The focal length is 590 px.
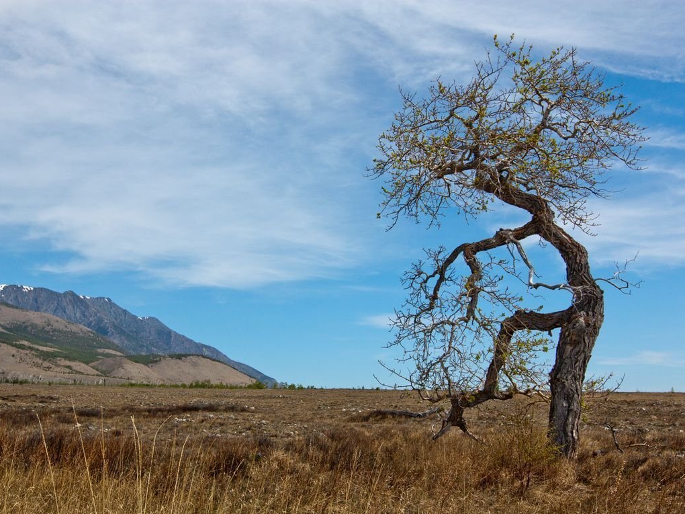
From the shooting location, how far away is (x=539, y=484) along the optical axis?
1109 cm

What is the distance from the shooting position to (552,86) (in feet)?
45.9

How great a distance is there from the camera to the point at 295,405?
41.2 metres

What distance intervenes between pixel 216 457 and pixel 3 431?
5637mm

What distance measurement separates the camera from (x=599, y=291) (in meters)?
13.2

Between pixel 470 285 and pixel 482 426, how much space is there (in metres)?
11.1

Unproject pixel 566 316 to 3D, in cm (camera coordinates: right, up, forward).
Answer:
(498, -133, 1319)

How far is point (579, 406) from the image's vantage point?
41.9ft

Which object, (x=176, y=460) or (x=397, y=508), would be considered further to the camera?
(x=176, y=460)

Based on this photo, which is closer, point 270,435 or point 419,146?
point 419,146

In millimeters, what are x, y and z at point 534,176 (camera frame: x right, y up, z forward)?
(4385, 1837, 13519)

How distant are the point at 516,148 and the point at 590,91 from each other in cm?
229

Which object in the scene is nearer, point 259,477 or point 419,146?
point 259,477

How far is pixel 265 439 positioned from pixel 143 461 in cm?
448

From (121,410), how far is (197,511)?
80.2 feet

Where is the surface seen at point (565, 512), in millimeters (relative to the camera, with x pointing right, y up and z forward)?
(3262, -3739, 8698)

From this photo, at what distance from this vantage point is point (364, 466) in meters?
11.4

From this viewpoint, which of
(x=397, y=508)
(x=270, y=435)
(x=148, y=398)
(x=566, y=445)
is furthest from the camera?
(x=148, y=398)

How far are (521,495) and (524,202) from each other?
6697 millimetres

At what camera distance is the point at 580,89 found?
555 inches

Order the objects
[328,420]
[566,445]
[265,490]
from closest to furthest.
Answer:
1. [265,490]
2. [566,445]
3. [328,420]

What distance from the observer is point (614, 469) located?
11910 millimetres

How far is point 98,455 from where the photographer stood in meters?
11.2
